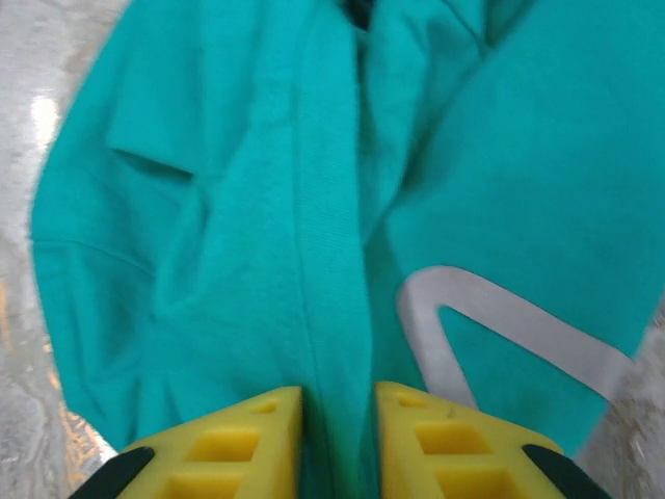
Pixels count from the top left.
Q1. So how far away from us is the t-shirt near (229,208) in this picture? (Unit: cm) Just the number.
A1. 9.7

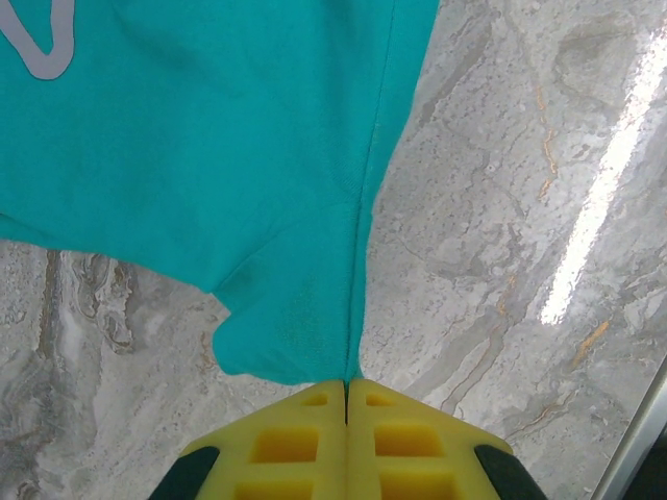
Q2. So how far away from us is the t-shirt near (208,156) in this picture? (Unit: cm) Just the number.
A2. 20.2

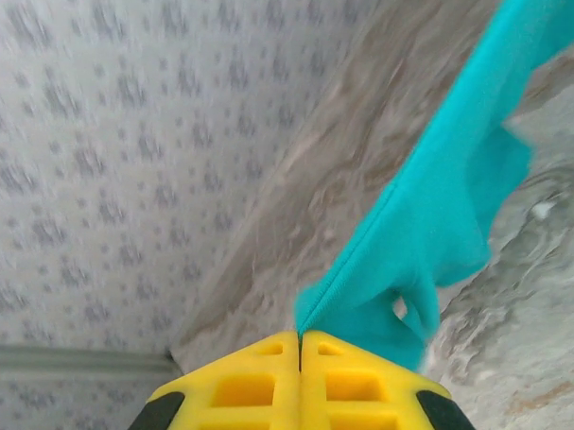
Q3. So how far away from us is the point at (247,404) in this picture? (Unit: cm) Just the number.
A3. 7.2

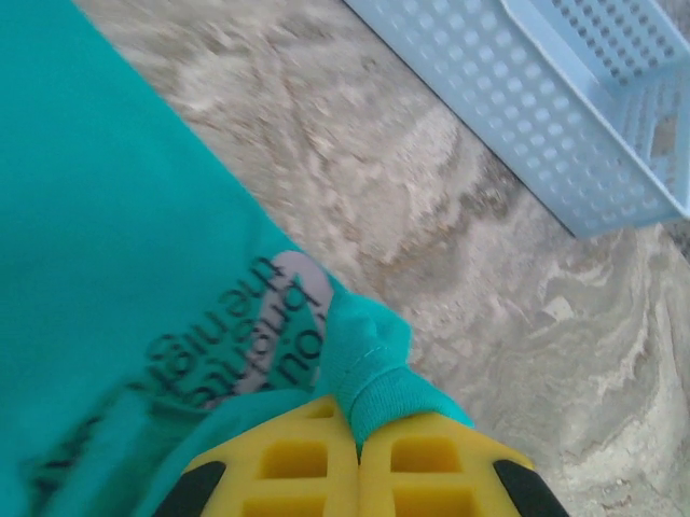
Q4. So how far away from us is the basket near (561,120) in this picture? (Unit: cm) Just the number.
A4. 28.9

